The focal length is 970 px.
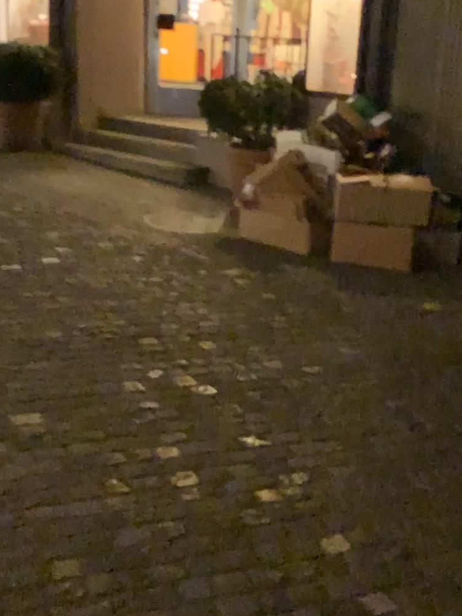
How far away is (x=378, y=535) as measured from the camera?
2842 mm

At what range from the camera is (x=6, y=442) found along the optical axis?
3.26 m

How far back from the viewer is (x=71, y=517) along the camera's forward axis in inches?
111

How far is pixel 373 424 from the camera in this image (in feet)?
12.1

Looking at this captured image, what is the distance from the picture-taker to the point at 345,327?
191 inches

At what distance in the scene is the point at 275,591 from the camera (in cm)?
251

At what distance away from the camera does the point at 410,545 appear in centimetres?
280

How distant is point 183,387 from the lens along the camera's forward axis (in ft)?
12.7

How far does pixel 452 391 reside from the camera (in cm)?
413

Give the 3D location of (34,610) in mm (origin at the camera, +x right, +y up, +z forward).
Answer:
(-466, -718, 2362)

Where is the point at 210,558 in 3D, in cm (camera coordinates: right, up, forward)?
(-5, -68, 265)
